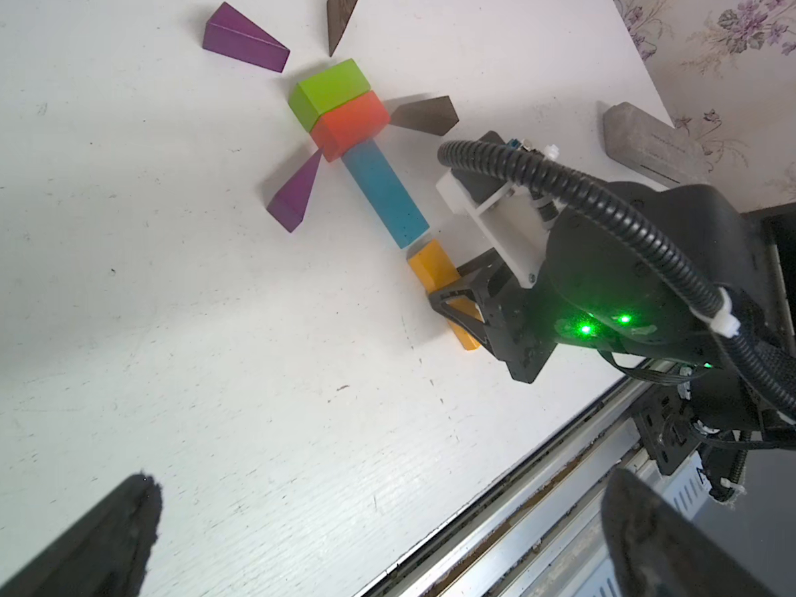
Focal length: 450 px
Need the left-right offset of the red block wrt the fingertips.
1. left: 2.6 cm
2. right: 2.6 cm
1
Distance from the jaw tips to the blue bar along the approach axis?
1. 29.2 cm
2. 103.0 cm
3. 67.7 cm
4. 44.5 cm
1
